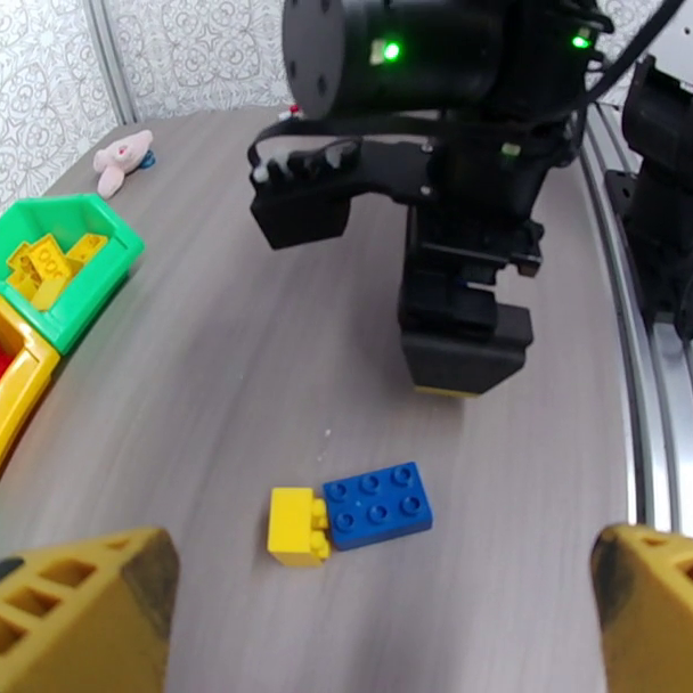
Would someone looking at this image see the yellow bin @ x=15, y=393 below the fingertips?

no

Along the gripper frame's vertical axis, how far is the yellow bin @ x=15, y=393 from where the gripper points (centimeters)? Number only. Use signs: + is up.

-7.0

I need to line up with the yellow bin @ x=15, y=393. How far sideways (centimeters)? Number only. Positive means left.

24.9

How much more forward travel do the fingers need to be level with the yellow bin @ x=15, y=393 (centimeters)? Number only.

14.6

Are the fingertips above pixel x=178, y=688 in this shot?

yes

